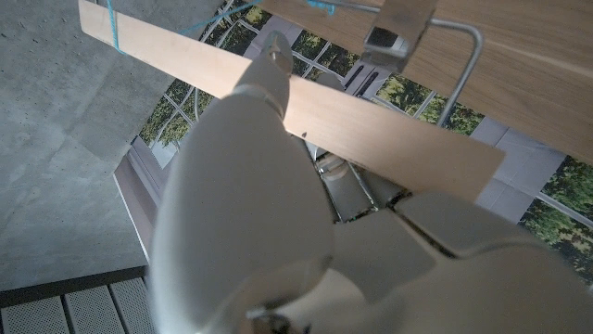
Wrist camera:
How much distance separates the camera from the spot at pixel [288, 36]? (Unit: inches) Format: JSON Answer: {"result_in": 28.0}
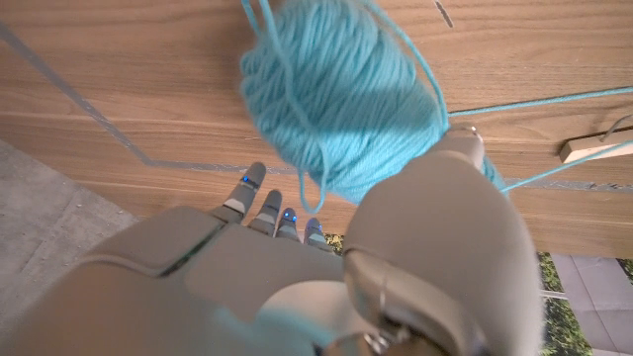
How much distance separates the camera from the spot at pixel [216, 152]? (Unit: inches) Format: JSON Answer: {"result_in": 12.5}
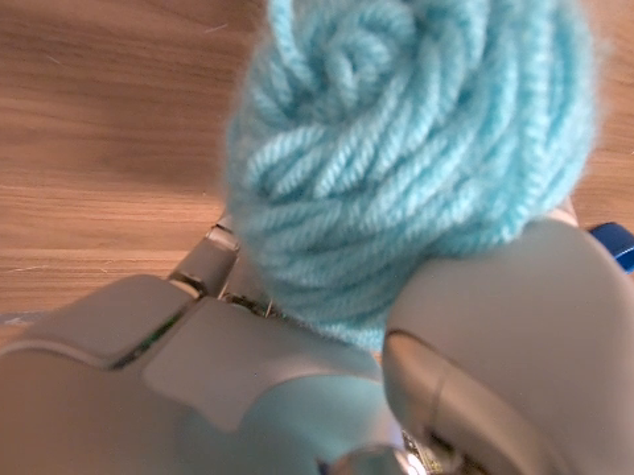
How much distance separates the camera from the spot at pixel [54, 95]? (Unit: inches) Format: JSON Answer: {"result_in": 7.3}
